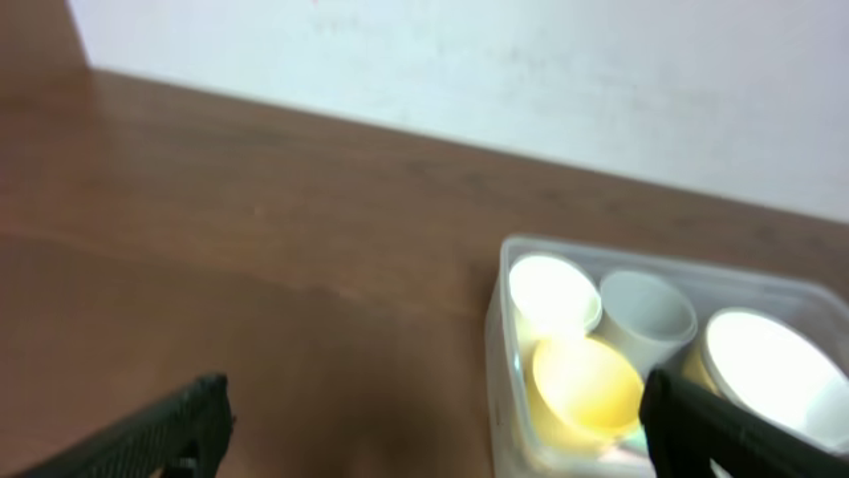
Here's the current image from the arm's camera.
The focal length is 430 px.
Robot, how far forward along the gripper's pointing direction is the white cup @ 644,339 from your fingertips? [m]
0.184 m

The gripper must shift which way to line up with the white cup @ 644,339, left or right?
Right

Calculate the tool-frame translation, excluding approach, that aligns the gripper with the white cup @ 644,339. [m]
0.162 m to the right; 0.135 m down

